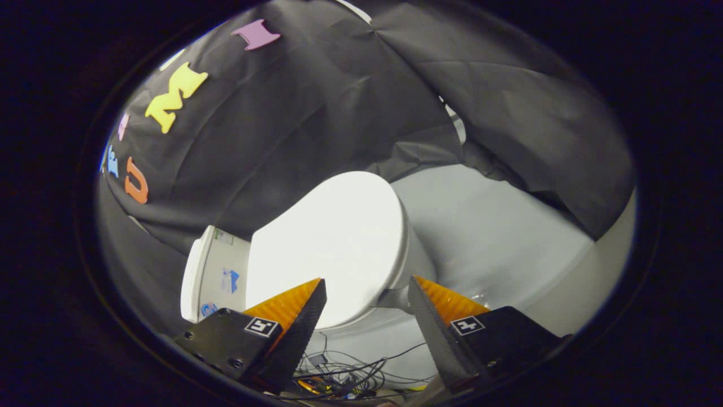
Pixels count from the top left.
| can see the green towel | No. |
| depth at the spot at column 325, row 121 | 804 mm. |
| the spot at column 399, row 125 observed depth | 813 mm. |
